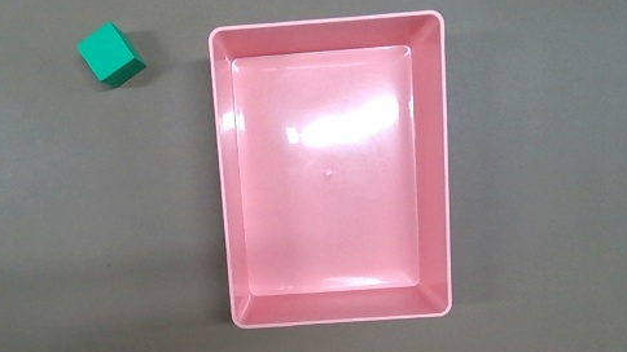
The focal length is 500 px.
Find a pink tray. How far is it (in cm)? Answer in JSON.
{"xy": [332, 105], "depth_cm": 60.9}
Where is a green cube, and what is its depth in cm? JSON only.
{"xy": [106, 51], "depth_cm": 56.3}
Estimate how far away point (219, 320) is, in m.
0.653
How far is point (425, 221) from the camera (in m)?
0.601
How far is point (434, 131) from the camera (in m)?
0.549
